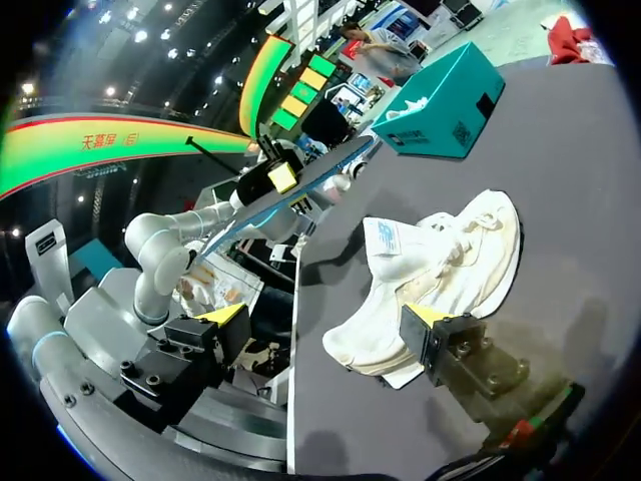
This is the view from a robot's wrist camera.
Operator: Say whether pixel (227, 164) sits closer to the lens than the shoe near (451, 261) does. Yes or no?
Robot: no
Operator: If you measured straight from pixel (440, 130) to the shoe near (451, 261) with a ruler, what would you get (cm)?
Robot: 30.3
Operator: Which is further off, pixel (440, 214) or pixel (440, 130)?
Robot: pixel (440, 130)
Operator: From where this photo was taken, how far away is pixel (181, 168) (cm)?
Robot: 583.6
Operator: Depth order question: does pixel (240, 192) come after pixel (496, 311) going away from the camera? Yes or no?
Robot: yes
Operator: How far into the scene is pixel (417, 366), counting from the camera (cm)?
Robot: 19.8
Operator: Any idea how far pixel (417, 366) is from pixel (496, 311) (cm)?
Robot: 11.4
